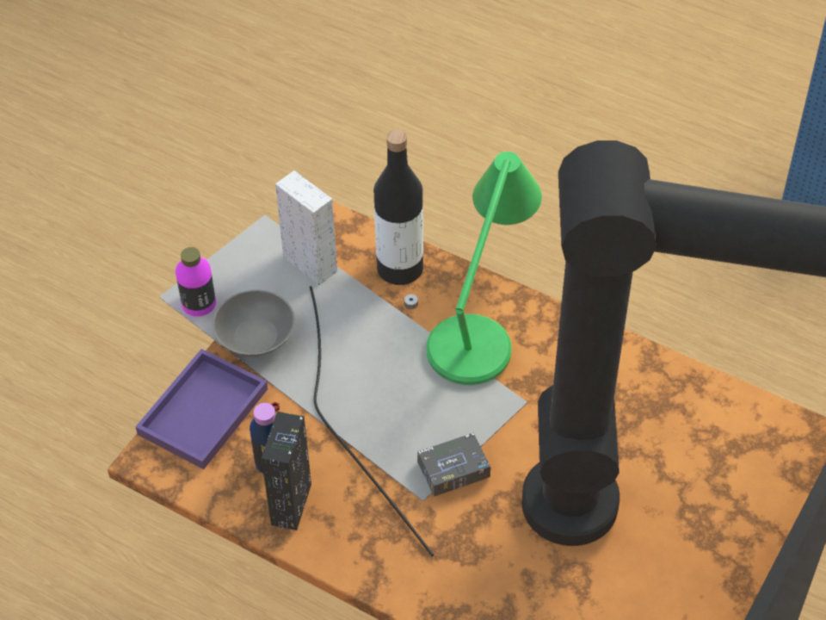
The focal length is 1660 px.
Q: How far is the box seen at (x=453, y=464) away from the bowl seen at (x=254, y=323)?
A: 0.42 m.
Q: Judging from the image, how far is pixel (x=204, y=437) from pixel (x=498, y=258)?
A: 1.34 m.
Q: From where this photo was taken, how far away is the bowl seen at (x=254, y=323)?
A: 2.62 m.
Q: Say the depth of pixel (x=204, y=437).
A: 2.49 m.
Q: What distance separates the box seen at (x=453, y=464) from the camera?
A: 2.42 m.
Q: Estimate the distance between the camera and pixel (x=168, y=86).
A: 4.05 m.
Q: Find how much deeper pixel (x=502, y=261) is than pixel (x=192, y=261) in this image.
A: 1.14 m.
Q: Which lies at the greater depth: pixel (x=444, y=322) or pixel (x=198, y=341)?
A: Pixel (x=198, y=341).
